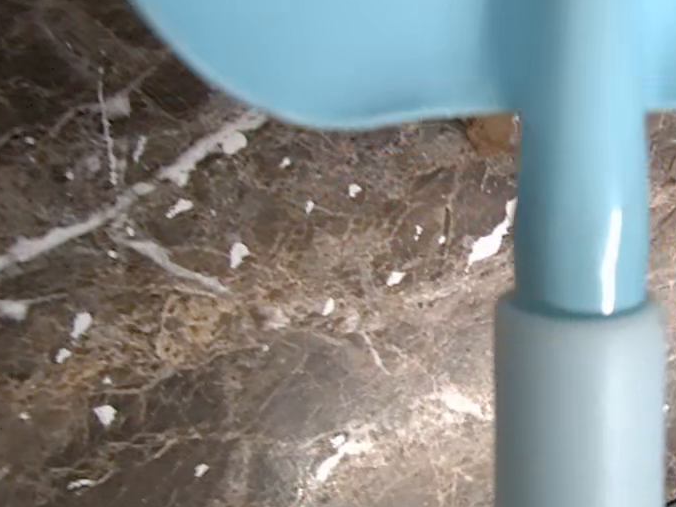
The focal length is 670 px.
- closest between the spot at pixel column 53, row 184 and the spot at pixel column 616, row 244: spot at pixel column 616, row 244
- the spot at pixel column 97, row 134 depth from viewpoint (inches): 10.2
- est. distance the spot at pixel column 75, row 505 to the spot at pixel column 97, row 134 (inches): 4.8
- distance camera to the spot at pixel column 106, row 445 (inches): 10.7
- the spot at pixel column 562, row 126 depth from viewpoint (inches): 2.4
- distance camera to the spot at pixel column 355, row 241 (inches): 10.2
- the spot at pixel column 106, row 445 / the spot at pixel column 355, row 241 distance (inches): 4.3
